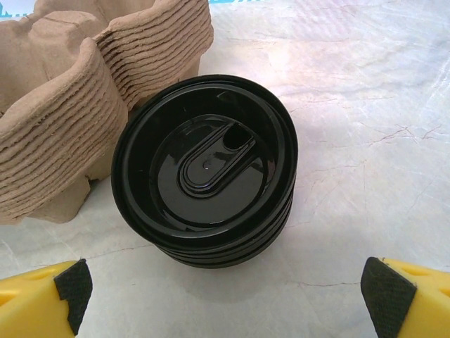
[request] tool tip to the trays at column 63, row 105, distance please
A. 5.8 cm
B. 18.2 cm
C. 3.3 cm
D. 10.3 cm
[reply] D. 10.3 cm
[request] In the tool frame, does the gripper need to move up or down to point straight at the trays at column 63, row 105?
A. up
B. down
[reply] A. up
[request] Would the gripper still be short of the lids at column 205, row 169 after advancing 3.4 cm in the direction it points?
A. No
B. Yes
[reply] B. Yes
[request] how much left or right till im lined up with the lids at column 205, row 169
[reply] Left by 1.0 cm
